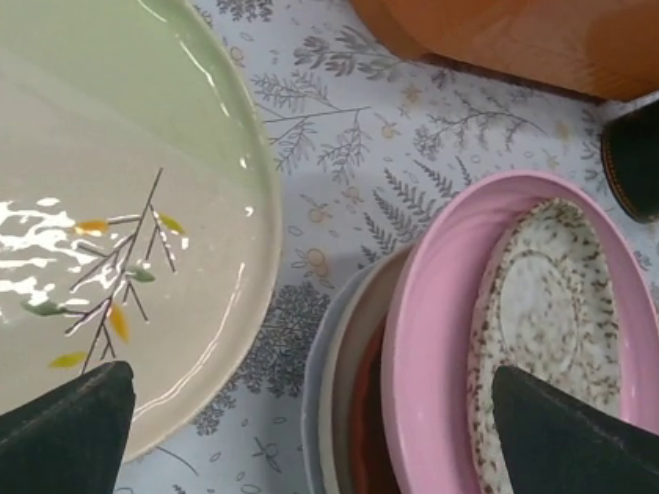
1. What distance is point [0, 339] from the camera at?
Depth: 7.7 in.
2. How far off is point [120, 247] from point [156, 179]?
About 1.3 in, straight-line.
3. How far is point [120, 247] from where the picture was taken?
Estimated at 9.0 in.
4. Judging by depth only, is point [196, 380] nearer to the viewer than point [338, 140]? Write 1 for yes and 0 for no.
1
